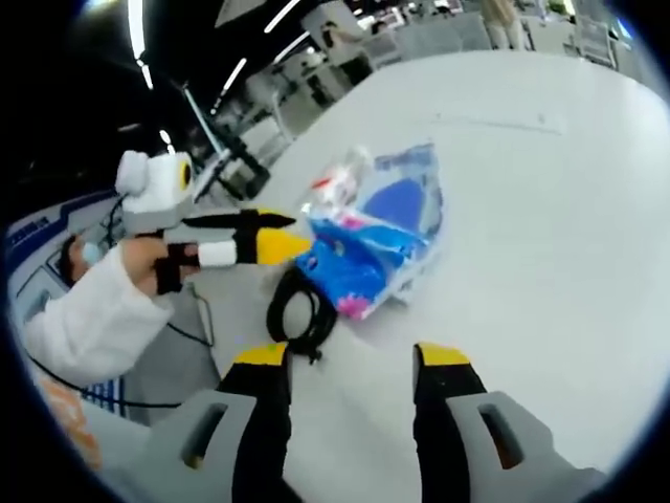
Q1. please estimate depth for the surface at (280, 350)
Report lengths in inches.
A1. 3.4 inches or so.

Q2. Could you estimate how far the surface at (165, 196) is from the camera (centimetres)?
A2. 13.5 centimetres, roughly.

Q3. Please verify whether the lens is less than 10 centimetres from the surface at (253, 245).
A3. No

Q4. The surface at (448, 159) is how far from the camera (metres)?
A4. Estimated at 0.268 metres.

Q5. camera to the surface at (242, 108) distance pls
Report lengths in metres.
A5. 3.683 metres from the camera.

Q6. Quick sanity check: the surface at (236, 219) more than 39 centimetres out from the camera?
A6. No

